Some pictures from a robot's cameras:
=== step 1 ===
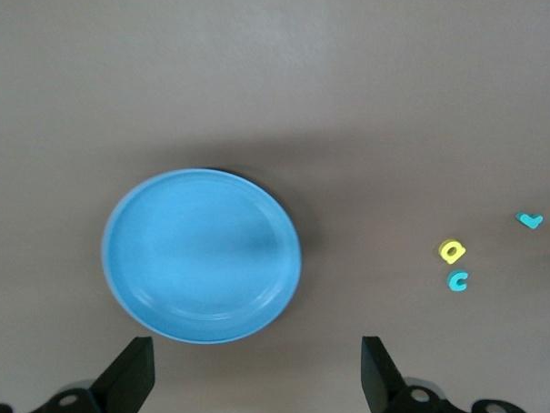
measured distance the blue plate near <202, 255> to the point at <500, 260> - 34.3 centimetres
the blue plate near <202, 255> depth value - 37.6 centimetres
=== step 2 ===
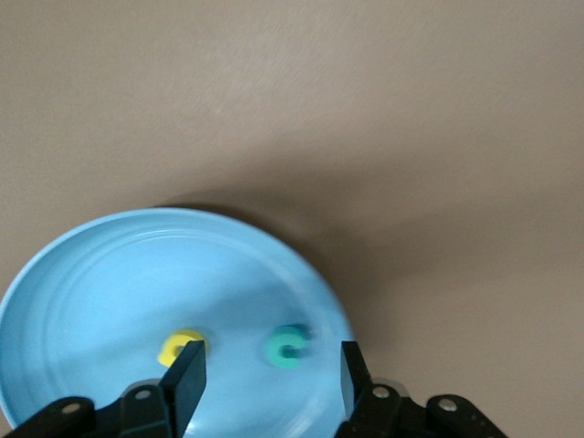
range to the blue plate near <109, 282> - 20.1 centimetres
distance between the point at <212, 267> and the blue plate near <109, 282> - 6.0 centimetres
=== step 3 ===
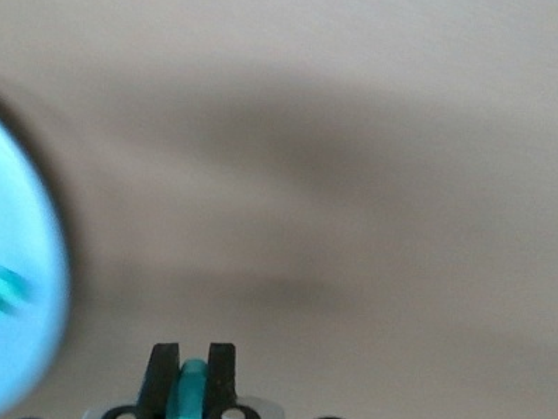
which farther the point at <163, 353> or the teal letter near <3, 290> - the teal letter near <3, 290>
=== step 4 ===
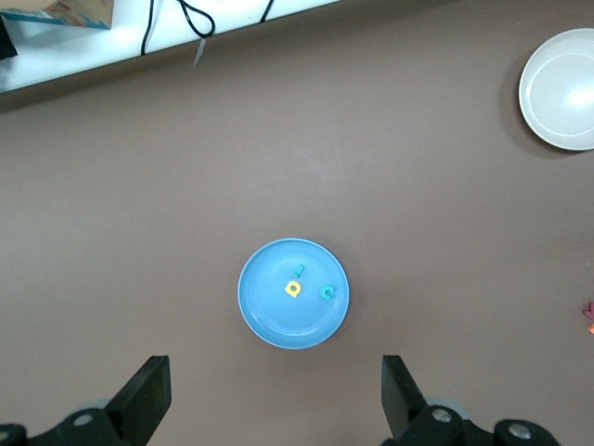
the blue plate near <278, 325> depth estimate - 65.4 centimetres
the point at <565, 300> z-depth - 62.4 centimetres
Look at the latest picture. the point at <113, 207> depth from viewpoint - 68.0 centimetres
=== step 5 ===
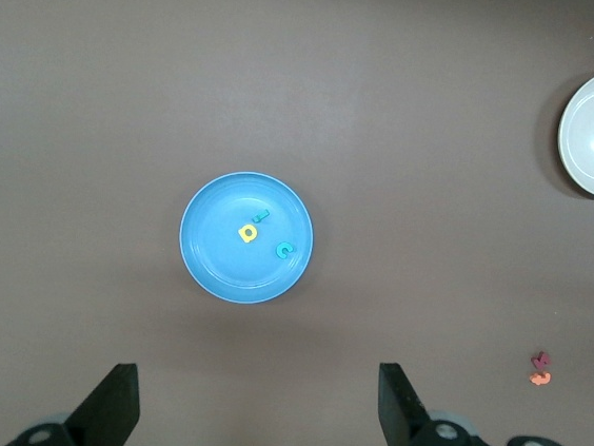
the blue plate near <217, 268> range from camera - 62.4 centimetres
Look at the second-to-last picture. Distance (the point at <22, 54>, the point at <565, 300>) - 103.8 centimetres
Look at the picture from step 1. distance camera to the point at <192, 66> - 32.5 centimetres
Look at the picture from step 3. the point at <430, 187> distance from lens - 24.1 centimetres
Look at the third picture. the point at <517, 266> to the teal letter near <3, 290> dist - 23.8 centimetres
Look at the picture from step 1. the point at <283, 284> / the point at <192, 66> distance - 23.4 centimetres
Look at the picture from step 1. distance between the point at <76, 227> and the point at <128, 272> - 7.0 centimetres
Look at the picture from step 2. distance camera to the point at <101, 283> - 20.1 centimetres
